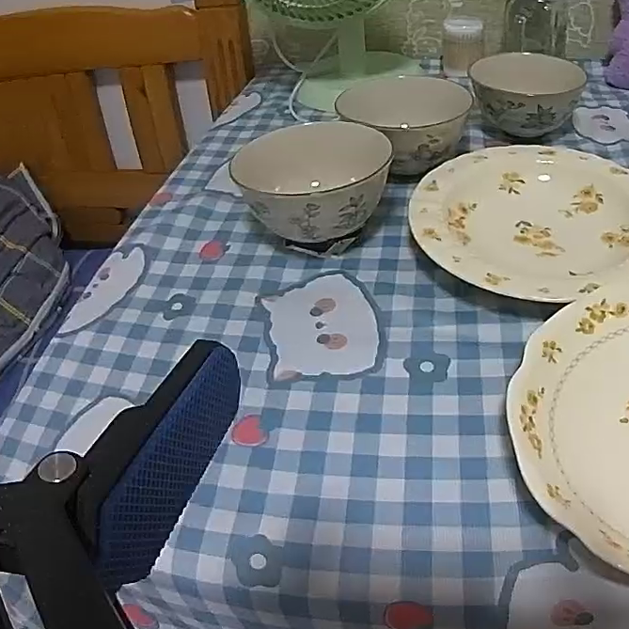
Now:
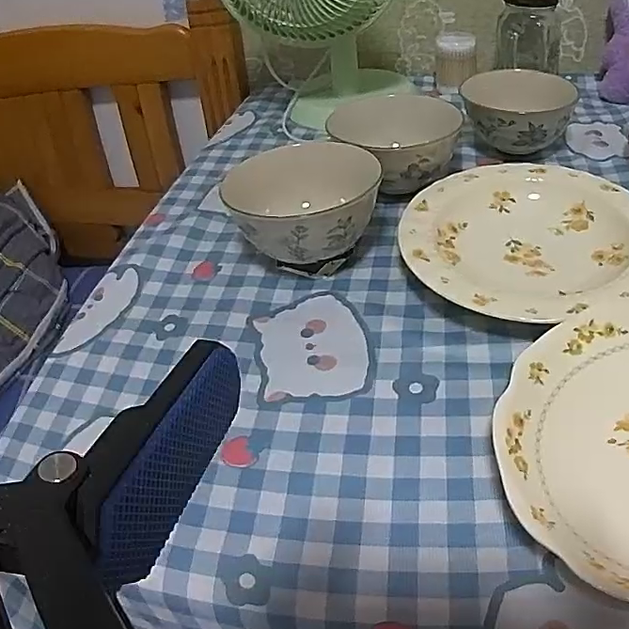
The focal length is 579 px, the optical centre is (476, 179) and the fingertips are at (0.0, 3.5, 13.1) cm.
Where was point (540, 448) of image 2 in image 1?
[553, 427]
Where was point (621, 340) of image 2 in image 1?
out of view
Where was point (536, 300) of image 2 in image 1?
[547, 280]
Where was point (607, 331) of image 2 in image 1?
[619, 311]
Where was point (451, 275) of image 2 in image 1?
[462, 255]
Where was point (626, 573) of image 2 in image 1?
out of view
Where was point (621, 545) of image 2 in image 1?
out of view
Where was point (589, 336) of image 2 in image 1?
[601, 315]
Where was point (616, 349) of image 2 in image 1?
[628, 329]
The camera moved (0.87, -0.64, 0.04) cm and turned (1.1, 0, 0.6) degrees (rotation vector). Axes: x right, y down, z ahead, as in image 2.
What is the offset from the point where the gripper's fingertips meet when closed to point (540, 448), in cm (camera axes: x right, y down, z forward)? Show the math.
Same point in image 1: (553, 427)
Lens distortion: too large to triangulate
Depth by eye ≈ 28.4 cm
Right of the camera ≈ 3.4 cm
Down from the camera ≈ 14.4 cm
From the fingertips = (right, down, depth) - fingertips = (3.4, 14.4, 28.4) - (0.0, 3.5, 13.1) = (3.4, 10.9, 15.3) cm
Is that point where the fingertips would close? no
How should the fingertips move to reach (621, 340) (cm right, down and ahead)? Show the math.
Same point in image 1: out of view, so can't triangulate
Depth by eye ≈ 34.8 cm
Right of the camera ≈ 9.1 cm
Down from the camera ≈ 10.2 cm
From the fingertips = (right, down, depth) - fingertips = (9.1, 10.2, 34.8) - (0.0, 3.5, 13.1) = (9.1, 6.7, 21.7) cm
Is that point where the fingertips would close? no
